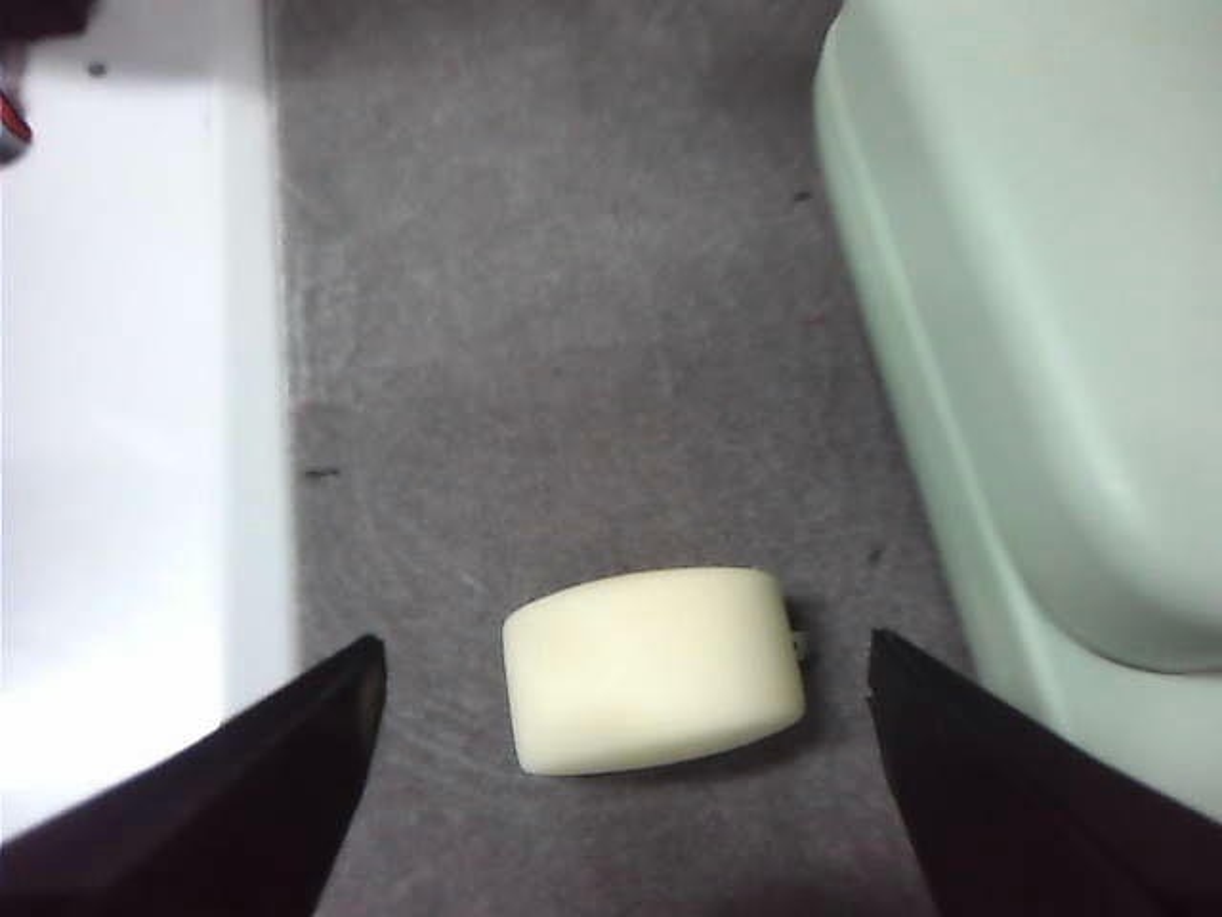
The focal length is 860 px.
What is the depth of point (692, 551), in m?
0.21
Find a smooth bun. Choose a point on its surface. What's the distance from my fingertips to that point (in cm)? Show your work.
Where the fingertips would meet: pixel (633, 662), depth ≈ 12.3 cm
Smooth bun: pixel (653, 669), depth ≈ 16.5 cm
Forward = object depth − fingertip depth = 16.5 − 12.3 = 4.2 cm
Right of the fingertips ≈ 0.4 cm
Down from the fingertips ≈ 1.1 cm
Total distance = √(forward² + right² + down²) = √(4.2² + 0.4² + 1.1²) = 4.4 cm
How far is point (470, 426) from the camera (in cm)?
22.6
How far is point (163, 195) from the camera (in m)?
0.25
